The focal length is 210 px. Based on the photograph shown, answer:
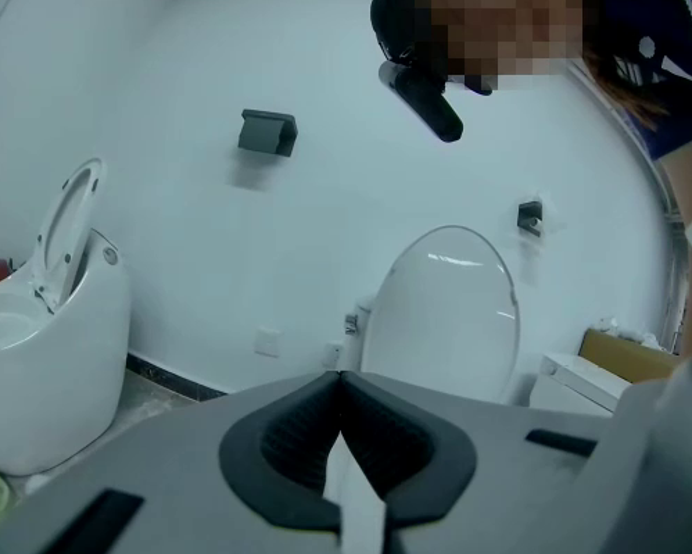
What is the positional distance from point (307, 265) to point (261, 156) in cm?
45.2

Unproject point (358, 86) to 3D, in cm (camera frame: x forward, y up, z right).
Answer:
(68.9, 79.2, 5.8)

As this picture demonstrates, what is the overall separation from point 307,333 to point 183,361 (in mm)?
554

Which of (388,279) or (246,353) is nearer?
(388,279)

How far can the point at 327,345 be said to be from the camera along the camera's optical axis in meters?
0.747

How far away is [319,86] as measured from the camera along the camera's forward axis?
2.215ft

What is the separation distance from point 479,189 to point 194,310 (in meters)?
1.258

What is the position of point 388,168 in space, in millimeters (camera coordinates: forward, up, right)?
(727, 407, 164)

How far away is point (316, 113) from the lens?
0.685 m

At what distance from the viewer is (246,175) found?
68.3 cm

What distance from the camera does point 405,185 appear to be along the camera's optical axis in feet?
2.420

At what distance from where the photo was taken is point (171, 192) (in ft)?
2.164

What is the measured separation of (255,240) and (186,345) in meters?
0.521

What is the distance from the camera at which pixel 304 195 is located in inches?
27.82

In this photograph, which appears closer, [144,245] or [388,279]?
[388,279]

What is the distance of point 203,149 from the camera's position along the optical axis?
25.89 inches

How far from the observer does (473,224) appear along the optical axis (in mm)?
776

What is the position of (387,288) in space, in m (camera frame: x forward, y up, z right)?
(0.414, -0.022, 0.083)

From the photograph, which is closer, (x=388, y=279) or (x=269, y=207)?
(x=388, y=279)

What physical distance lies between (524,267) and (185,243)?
1.470 metres

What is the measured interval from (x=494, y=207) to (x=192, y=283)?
4.211 feet
